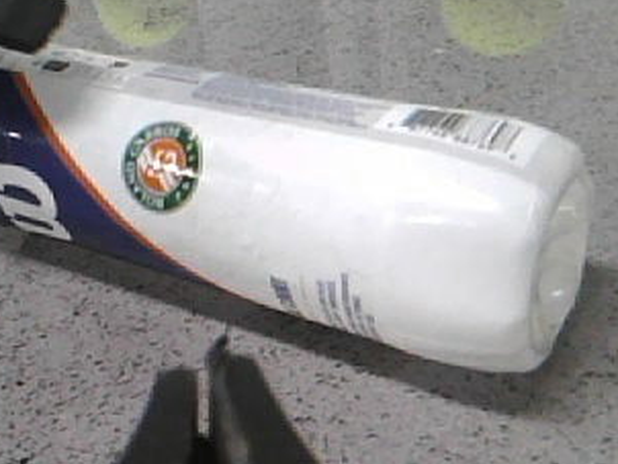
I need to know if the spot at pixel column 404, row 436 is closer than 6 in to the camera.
no
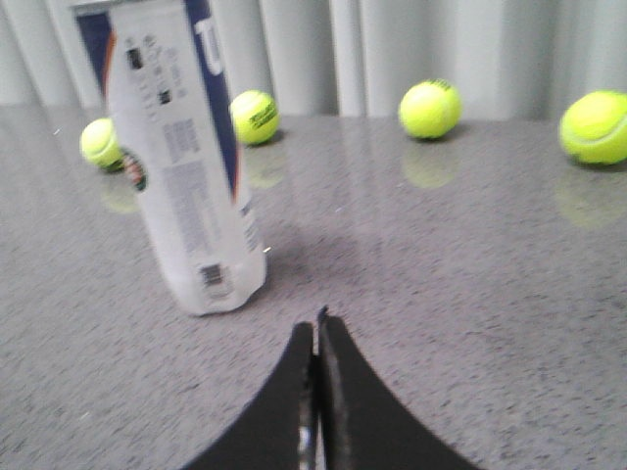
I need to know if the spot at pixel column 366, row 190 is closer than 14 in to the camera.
no
